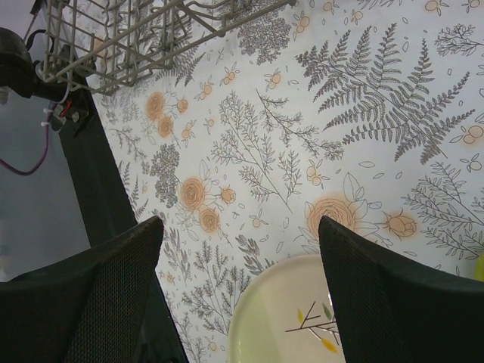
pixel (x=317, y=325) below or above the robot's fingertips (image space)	below
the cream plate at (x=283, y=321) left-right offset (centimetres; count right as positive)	3.9
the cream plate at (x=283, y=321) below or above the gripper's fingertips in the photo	below
